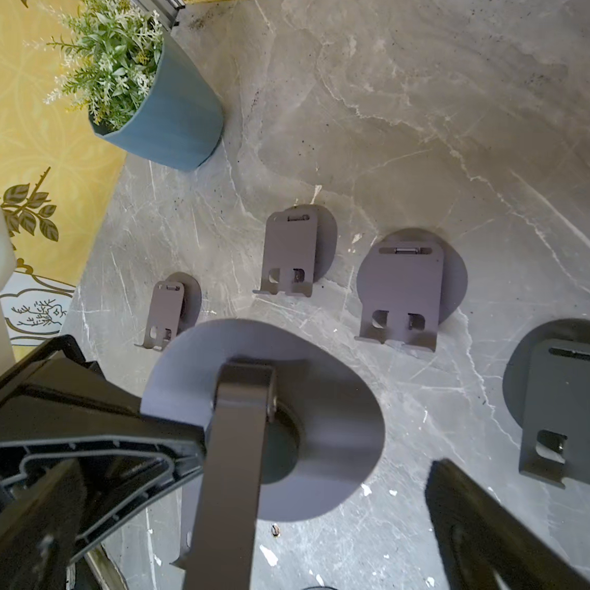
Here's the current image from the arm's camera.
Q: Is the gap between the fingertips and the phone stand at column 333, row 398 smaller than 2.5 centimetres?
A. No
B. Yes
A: A
